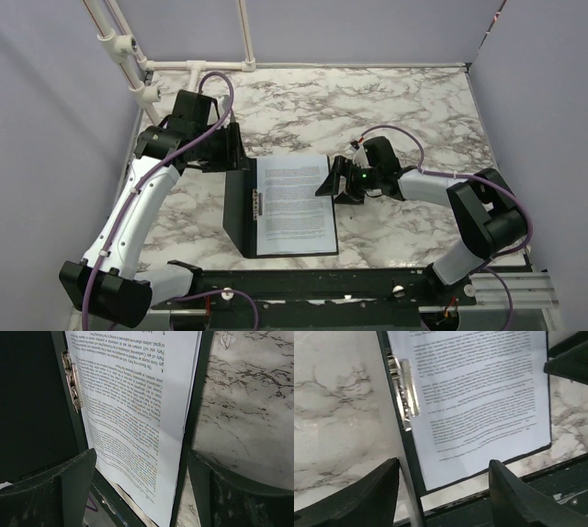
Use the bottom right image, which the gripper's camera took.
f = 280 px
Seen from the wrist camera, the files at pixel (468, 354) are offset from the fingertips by one inch right.
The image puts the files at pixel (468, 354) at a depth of fourteen inches.
